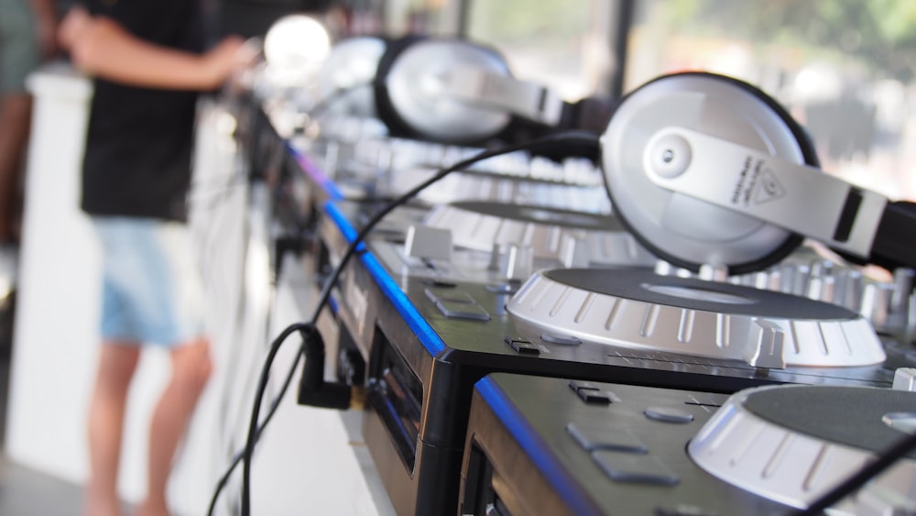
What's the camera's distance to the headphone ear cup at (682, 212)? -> 74.1cm
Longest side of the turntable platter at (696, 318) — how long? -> 14.2cm
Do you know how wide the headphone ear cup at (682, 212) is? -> 9.3cm
